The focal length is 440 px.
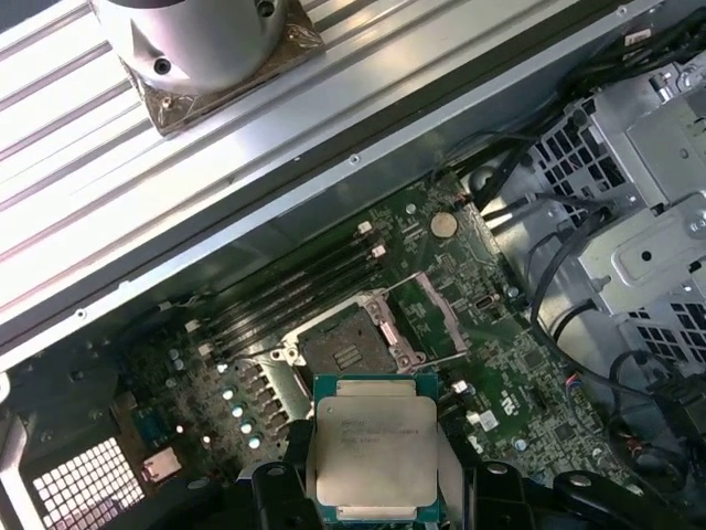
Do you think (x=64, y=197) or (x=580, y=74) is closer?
(x=580, y=74)

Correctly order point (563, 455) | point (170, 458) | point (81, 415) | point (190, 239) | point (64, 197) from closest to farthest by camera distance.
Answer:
point (190, 239), point (81, 415), point (170, 458), point (563, 455), point (64, 197)

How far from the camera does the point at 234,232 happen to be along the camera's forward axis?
7.55 inches

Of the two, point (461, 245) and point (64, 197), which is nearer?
point (461, 245)

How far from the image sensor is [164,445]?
314 millimetres

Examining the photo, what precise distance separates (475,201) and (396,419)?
238mm

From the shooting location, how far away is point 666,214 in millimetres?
255

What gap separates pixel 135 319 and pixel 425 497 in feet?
0.705

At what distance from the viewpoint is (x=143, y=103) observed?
36.5 cm

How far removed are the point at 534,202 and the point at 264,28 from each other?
0.255 metres

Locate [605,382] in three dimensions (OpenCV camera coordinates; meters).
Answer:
(0.183, 0.081, 0.312)

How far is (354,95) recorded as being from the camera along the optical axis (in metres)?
0.369

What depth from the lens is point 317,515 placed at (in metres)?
0.093

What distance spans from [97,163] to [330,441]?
0.341 m

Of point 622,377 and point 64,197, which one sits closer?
point 622,377

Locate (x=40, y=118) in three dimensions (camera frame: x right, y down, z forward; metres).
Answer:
(-0.271, -0.132, 0.378)

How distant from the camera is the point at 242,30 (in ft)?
1.052

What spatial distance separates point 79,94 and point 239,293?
233 millimetres

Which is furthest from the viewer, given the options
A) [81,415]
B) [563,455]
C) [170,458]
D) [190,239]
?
[563,455]

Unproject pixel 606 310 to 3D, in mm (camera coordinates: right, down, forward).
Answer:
(152, 24, 258)

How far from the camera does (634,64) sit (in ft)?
0.820

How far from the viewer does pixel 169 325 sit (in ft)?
1.112

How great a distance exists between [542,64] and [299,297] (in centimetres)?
22.0
